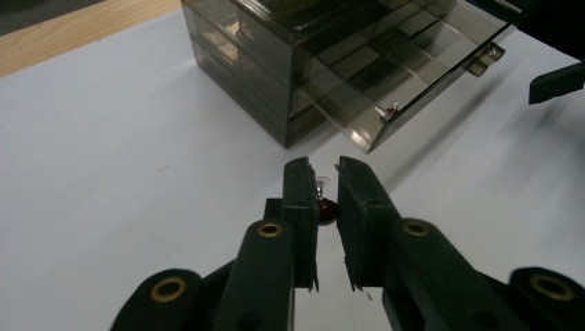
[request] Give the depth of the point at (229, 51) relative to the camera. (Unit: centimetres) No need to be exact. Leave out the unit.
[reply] 23
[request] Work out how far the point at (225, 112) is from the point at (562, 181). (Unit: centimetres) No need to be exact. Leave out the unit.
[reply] 30
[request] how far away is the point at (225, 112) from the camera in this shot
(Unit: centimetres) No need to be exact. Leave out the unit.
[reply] 27
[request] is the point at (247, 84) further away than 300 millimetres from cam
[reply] no
